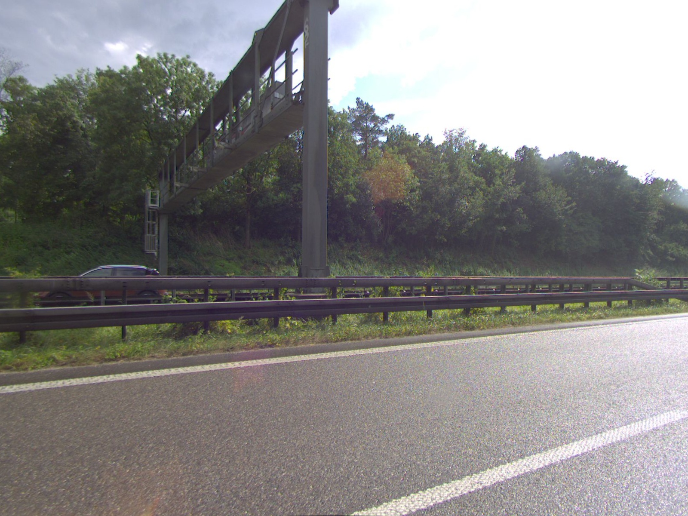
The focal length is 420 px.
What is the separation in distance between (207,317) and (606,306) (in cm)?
1202

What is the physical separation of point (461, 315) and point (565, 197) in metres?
64.9

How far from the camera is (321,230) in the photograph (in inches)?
382

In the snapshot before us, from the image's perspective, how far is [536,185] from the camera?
59.3 meters

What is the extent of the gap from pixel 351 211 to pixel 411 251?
27.2ft

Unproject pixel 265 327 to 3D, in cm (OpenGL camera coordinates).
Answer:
(-141, -120, -750)

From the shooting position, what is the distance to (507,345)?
7487mm

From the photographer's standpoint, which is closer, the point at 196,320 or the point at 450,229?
the point at 196,320

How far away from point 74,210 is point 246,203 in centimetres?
1296

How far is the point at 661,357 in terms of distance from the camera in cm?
681

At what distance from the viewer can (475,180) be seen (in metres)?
57.0

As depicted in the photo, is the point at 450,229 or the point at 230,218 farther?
the point at 450,229

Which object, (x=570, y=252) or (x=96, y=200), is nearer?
(x=96, y=200)

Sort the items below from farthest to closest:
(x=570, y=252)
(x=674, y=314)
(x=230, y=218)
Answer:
(x=570, y=252), (x=230, y=218), (x=674, y=314)

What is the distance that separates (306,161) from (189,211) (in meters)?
28.8

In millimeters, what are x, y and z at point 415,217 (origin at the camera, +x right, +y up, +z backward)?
(7612, 4190, -45744)

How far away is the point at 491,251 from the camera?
2078 inches

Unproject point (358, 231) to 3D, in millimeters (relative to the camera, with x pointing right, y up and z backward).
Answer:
(1516, 2708, -44325)

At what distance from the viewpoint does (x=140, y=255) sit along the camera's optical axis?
95.3 ft

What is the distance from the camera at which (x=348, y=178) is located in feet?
129

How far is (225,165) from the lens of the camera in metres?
16.3

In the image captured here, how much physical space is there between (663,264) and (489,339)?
79958 mm

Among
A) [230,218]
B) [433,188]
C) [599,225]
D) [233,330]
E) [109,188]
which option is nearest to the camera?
[233,330]
